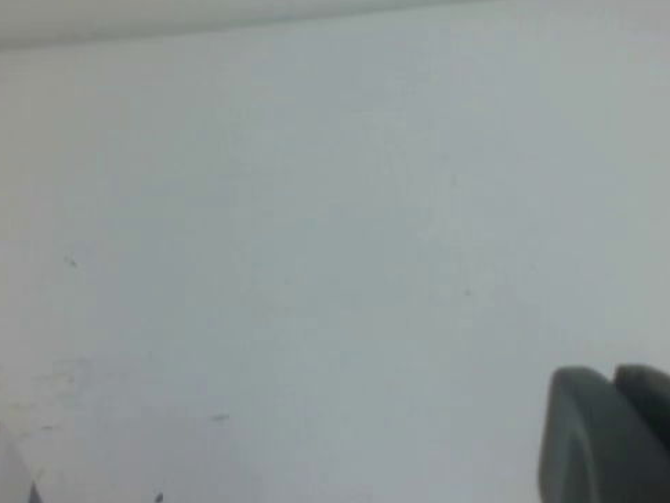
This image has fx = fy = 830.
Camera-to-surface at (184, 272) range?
Maybe 45.9 cm.

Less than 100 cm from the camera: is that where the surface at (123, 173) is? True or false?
true

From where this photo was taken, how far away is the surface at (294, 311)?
Roughly 42.8 cm from the viewpoint.

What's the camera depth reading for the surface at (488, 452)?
Somewhere near 35.0 cm.

